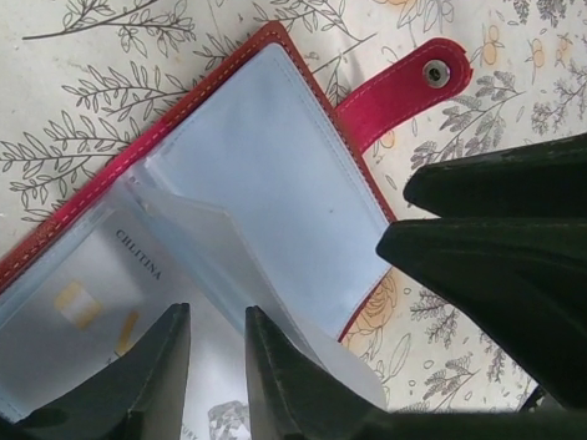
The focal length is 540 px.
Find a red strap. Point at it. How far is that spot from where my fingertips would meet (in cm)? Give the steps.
Where the fingertips would meet: pixel (217, 314), depth ≈ 14.9 cm
Red strap: pixel (393, 96), depth ≈ 20.0 cm
Forward = object depth - fingertip depth = 20.0 - 14.9 = 5.1 cm
Right of the fingertips ≈ 6.5 cm
Down from the fingertips ≈ -7.5 cm
Total distance = sqrt(forward^2 + right^2 + down^2) = sqrt(5.1^2 + 6.5^2 + (-7.5)^2) = 11.2 cm
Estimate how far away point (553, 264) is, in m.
0.111
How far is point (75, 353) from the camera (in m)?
0.138
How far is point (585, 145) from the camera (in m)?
0.121
